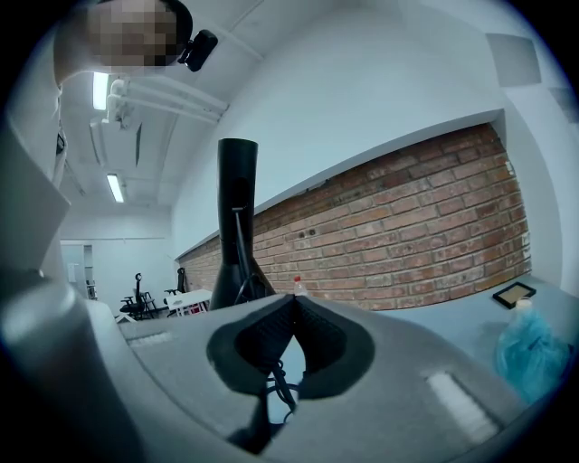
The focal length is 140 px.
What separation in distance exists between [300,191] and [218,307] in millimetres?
666

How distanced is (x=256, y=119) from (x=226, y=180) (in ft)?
3.421

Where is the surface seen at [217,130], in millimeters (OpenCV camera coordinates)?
(-865, -1144, 1268)

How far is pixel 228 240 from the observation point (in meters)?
0.160

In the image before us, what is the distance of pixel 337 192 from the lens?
0.634 metres

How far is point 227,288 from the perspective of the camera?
15.1 centimetres

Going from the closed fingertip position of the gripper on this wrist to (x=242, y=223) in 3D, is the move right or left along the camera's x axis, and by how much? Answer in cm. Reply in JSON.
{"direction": "left", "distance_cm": 5.3}

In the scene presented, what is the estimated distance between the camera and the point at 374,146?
1.337 feet

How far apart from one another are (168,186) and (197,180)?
1983 millimetres

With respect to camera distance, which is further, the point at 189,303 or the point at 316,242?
the point at 189,303

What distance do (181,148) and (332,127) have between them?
259.6 cm

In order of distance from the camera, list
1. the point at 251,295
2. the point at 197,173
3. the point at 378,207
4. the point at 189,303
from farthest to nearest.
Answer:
the point at 197,173 → the point at 189,303 → the point at 378,207 → the point at 251,295

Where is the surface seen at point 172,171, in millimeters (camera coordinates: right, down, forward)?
(-2488, -1203, 2177)

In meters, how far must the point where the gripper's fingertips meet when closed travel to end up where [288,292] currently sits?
0.802

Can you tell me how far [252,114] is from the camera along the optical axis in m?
0.860

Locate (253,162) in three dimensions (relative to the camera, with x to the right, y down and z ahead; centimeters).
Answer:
(-4.2, -7.3, 13.7)

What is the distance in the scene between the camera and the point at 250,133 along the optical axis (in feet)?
2.843

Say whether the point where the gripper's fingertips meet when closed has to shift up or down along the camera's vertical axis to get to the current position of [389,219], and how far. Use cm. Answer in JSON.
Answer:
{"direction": "up", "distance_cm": 9.4}

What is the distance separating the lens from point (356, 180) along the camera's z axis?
576 millimetres

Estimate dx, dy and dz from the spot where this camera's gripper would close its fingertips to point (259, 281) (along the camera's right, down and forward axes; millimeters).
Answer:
(-31, 7, 42)

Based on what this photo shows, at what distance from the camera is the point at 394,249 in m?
0.486

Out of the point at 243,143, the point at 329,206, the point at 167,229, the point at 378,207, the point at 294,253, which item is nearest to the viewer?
the point at 243,143

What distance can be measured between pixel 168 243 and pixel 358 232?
4.649 metres

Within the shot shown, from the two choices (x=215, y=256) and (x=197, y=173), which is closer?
(x=215, y=256)

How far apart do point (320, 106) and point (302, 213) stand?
22.50 inches

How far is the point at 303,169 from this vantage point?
598 mm

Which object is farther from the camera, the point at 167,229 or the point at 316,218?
the point at 167,229
